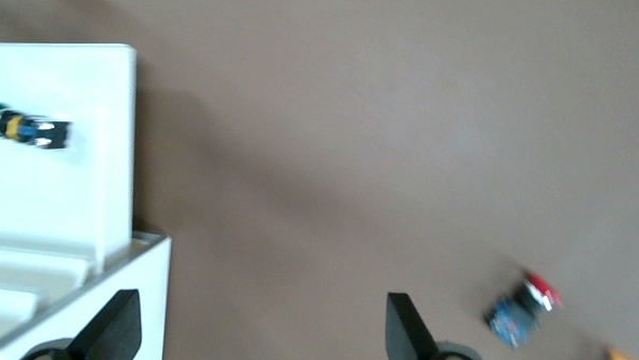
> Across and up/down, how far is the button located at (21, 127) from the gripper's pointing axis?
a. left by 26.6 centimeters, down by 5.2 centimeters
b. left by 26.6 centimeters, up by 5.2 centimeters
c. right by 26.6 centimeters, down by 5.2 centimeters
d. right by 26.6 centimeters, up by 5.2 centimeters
b
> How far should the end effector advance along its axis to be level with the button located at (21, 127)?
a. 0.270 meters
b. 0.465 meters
a
